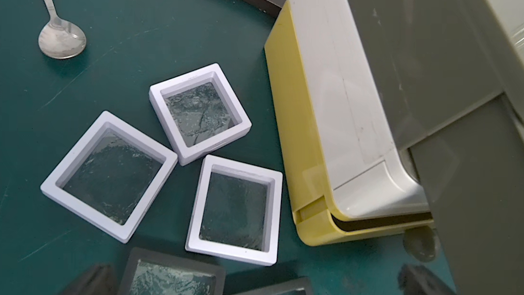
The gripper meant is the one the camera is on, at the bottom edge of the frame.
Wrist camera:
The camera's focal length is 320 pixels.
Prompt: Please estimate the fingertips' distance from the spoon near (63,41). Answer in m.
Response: 0.268 m

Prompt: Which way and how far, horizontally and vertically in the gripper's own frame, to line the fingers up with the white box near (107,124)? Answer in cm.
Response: 12.1 cm to the left, then 4.3 cm down

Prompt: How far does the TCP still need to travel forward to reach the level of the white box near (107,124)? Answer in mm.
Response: 161 mm

